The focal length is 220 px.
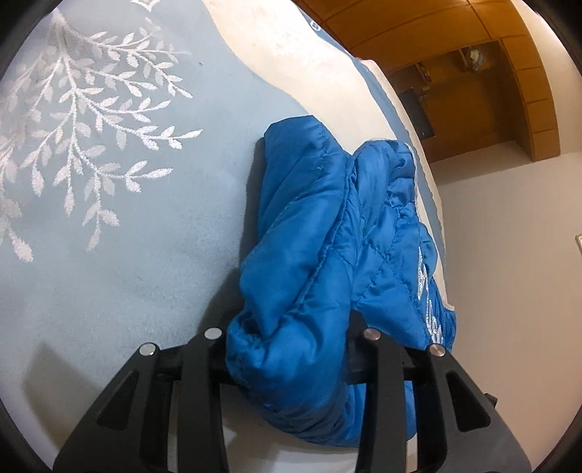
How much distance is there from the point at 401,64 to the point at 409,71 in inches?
6.56

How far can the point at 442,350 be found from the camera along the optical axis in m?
0.06

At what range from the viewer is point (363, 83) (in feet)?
1.27

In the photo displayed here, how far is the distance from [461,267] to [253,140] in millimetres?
1683

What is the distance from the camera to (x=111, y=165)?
89 mm

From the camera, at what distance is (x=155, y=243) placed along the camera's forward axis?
104 millimetres

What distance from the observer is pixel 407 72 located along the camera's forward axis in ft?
4.66

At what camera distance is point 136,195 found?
100 mm

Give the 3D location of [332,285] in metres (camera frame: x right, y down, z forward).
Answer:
(0.016, 0.018, 0.084)

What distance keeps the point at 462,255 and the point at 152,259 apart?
5.970 feet

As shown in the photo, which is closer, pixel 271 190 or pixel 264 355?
pixel 264 355

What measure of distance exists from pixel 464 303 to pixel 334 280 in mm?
1514

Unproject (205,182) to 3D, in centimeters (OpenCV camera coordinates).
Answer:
(-5.5, -3.6, 13.1)

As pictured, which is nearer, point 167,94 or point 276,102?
point 167,94

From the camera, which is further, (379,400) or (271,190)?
(271,190)

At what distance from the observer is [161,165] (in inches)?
4.42

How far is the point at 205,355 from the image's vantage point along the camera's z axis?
0.218 ft

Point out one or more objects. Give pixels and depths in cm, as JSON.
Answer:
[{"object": "bed", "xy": [119, 236], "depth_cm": 9.0}]
